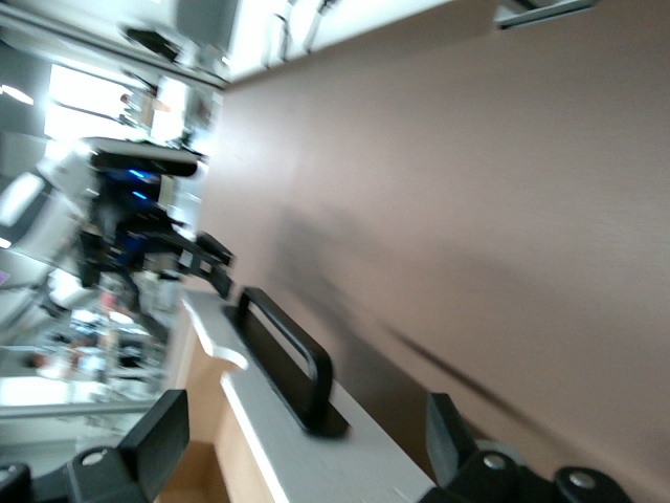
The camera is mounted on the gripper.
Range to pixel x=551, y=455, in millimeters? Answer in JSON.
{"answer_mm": 256}
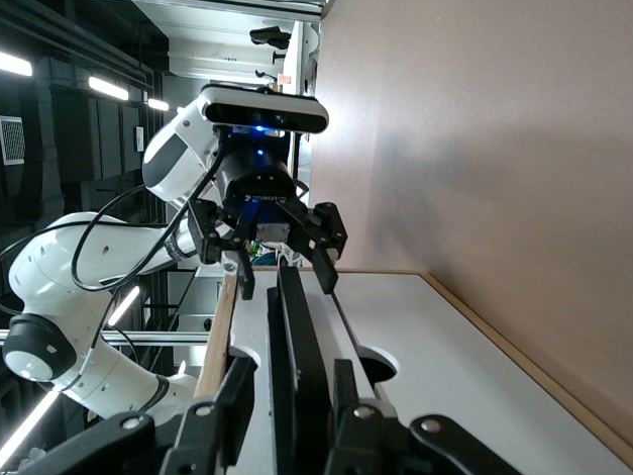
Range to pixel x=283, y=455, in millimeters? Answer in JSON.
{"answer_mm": 154}
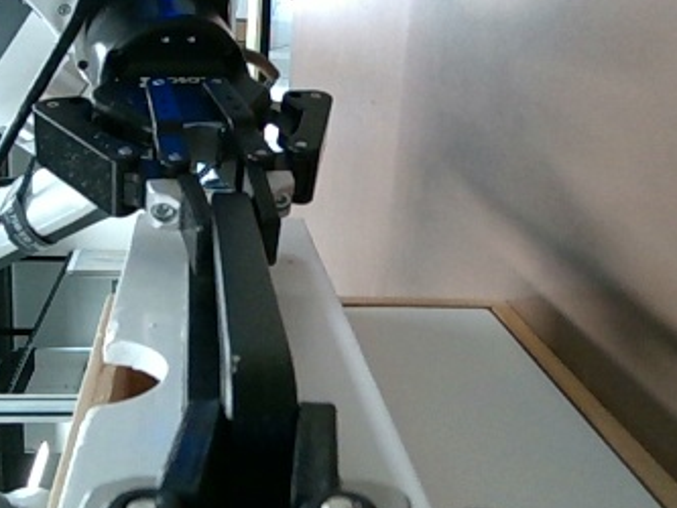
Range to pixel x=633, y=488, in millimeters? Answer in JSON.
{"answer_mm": 272}
